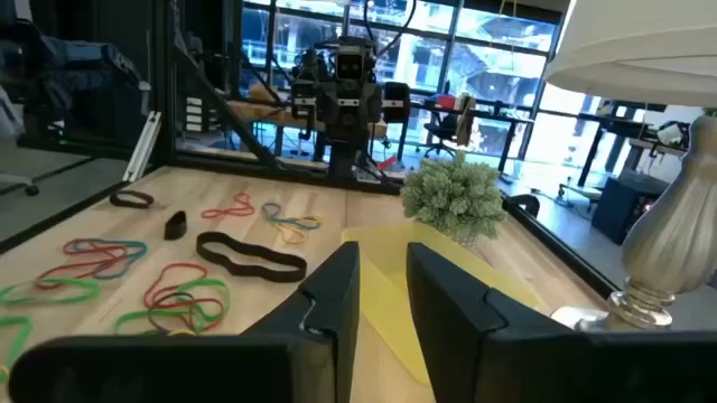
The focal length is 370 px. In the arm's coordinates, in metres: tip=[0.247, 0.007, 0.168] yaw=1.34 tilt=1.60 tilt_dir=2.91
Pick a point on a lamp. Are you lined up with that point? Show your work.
Lamp: pixel (639, 48)
Where the gripper would land if lowered vertically: below the picture
Gap right in the picture: about 0.148 m
Gap up in the picture: about 0.132 m
Picture right, in the arm's axes = (cos(yaw), sin(yaw)) = (cos(1.34), sin(1.34)) = (0.229, 0.973)
Picture up, in the arm's axes = (-sin(yaw), cos(yaw)) = (-0.973, 0.229)
Move = gap right * picture right + gap up * picture up = 0.148 * (0.229, 0.973) + 0.132 * (-0.973, 0.229) = (-0.095, 0.174) m
New position = tip + move = (0.247, 0.007) + (-0.095, 0.174) = (0.152, 0.181) m
Distance to move = sqrt((-0.095)^2 + 0.174^2) = 0.198 m
Lined up (within 0.02 m)? 0.198 >= 0.02, so no
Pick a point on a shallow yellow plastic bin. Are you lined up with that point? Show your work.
Shallow yellow plastic bin: pixel (384, 240)
Where the gripper would land if lowered vertically: below the picture
Gap right in the picture: about 0.039 m
Gap up in the picture: about 0.311 m
Picture right, in the arm's axes = (cos(yaw), sin(yaw)) = (cos(1.34), sin(1.34)) = (0.229, 0.973)
Picture up, in the arm's axes = (-sin(yaw), cos(yaw)) = (-0.973, 0.229)
Move = gap right * picture right + gap up * picture up = 0.039 * (0.229, 0.973) + 0.311 * (-0.973, 0.229) = (-0.294, 0.109) m
New position = tip + move = (0.247, 0.007) + (-0.294, 0.109) = (-0.047, 0.116) m
Distance to move = sqrt((-0.294)^2 + 0.109^2) = 0.314 m
Lined up (within 0.02 m)? 0.314 >= 0.02, so no
